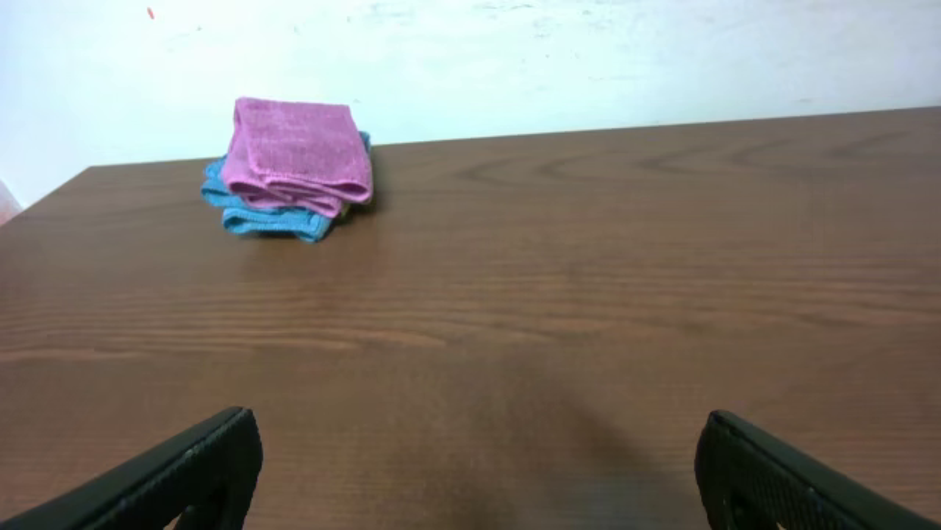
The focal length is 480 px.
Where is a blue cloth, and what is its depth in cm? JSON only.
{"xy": [246, 220], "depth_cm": 43.0}
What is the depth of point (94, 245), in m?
0.473
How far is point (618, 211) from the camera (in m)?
0.445
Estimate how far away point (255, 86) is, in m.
0.606
